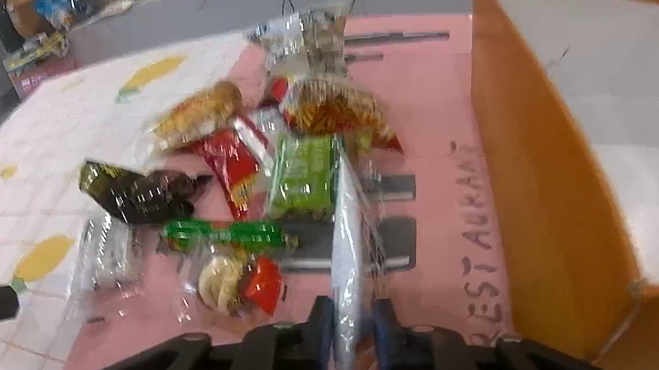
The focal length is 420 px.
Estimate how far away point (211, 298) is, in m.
0.207
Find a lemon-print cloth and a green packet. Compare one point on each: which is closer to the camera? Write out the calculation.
Lemon-print cloth: at (9, 220), depth ≈ 32.0 cm
Green packet: at (302, 188), depth ≈ 24.8 cm
Compare the depths: 24.8 < 32.0
Answer: green packet
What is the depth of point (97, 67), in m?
0.597
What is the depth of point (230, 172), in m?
0.285
